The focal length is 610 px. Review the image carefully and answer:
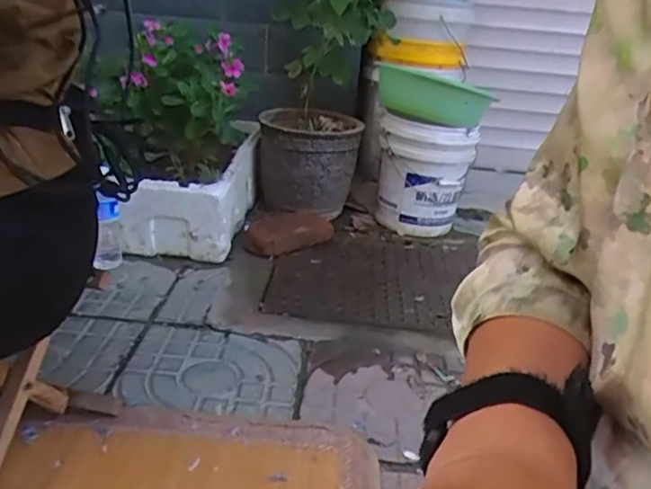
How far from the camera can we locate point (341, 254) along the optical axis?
4.993 ft

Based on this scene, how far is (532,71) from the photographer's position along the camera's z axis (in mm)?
2022

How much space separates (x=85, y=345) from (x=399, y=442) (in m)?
0.57

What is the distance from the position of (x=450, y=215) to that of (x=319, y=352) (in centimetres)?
72.0

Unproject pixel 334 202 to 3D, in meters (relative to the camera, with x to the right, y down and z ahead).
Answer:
(0.026, -0.116, 1.686)

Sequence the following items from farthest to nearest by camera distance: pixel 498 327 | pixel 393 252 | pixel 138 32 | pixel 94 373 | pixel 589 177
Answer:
pixel 393 252
pixel 138 32
pixel 94 373
pixel 498 327
pixel 589 177

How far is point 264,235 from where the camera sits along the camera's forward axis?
1488 mm

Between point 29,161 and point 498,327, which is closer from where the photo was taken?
point 498,327

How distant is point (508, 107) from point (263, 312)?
120.3cm

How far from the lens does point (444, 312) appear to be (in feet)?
4.33

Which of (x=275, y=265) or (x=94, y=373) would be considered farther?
(x=275, y=265)

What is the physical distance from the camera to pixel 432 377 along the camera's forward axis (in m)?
1.10

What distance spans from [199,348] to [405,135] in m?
0.79

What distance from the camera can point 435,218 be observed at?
164.5 cm

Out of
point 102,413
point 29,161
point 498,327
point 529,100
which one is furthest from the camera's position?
point 529,100

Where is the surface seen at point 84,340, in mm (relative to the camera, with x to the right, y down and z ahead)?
(-435, 172, 1093)

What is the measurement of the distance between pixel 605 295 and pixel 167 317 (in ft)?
3.37

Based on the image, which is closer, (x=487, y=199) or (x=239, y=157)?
(x=239, y=157)

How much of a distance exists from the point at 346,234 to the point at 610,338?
1.39m

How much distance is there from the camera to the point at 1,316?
2.028 ft

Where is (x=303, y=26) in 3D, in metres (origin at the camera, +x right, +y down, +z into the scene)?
(-0.059, -0.589, 1.640)

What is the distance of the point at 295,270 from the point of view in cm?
140.2

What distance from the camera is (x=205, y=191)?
134.8cm
